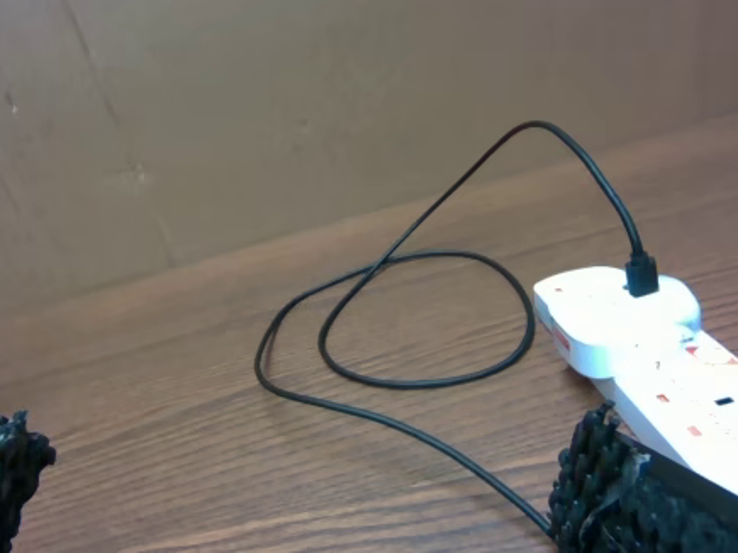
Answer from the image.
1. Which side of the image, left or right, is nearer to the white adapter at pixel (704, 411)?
right
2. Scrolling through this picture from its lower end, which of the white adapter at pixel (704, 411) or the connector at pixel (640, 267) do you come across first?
the white adapter
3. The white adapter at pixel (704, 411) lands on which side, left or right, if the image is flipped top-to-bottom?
right
